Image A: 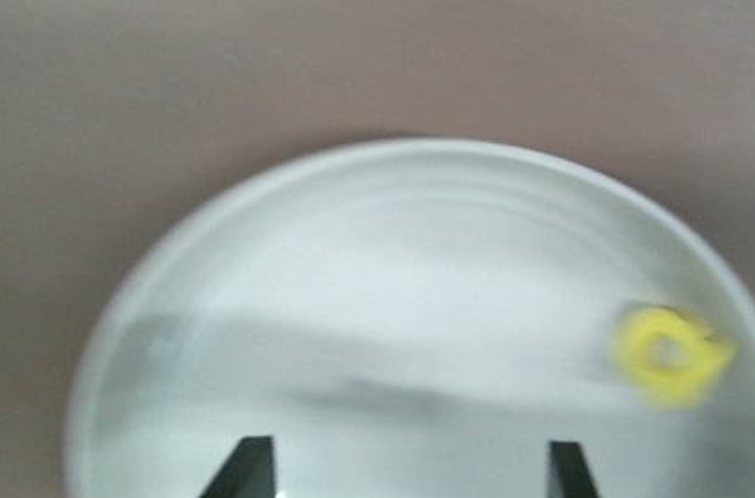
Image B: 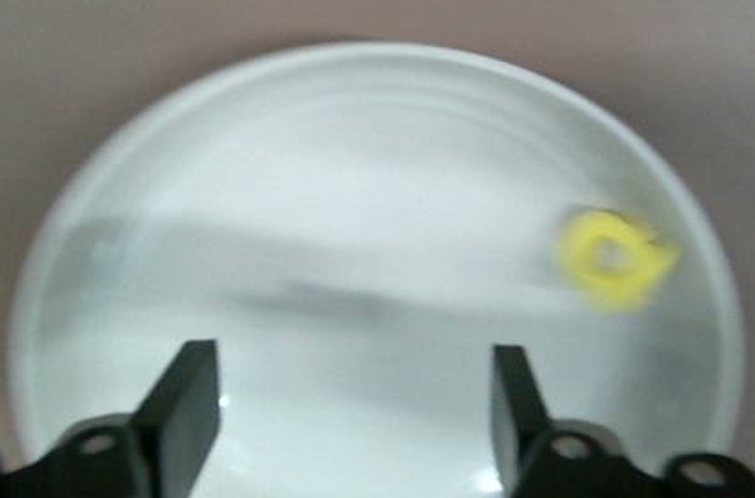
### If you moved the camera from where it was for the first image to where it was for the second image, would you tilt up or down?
down

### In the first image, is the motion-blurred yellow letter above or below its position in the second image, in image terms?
below

